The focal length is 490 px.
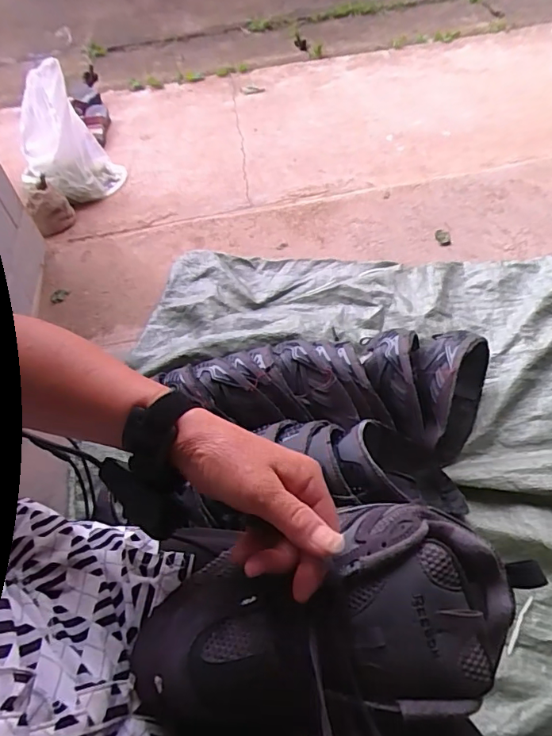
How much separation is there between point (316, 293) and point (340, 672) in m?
0.83

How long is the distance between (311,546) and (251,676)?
9.6 centimetres

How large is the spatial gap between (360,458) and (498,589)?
0.30 m

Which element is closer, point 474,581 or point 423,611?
point 423,611

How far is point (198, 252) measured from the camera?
110.0 centimetres

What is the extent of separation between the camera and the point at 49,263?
114.0 centimetres

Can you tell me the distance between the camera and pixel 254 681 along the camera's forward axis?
11.94 inches

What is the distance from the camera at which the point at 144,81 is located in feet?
5.34

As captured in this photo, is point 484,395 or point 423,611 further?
point 484,395

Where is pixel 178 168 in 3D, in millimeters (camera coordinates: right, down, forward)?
(-274, -562, 1385)

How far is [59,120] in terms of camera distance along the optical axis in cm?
117.0

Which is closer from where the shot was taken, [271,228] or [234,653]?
[234,653]

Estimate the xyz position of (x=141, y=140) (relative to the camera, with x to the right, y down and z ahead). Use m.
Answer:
(-0.400, -0.676, 1.462)

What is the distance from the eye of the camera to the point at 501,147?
1454 millimetres

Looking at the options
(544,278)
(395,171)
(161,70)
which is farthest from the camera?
(161,70)

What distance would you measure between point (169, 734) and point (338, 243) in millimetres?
1012

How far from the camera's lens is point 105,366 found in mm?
351

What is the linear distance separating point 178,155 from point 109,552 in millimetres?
1275

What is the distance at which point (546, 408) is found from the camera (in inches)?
34.58

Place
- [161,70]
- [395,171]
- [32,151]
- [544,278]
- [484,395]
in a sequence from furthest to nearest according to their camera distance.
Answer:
[161,70], [395,171], [32,151], [544,278], [484,395]

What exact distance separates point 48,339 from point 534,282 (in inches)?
38.94

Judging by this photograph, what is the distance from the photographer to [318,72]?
5.564 ft

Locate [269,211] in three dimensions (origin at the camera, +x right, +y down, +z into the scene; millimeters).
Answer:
(-17, -389, 1219)
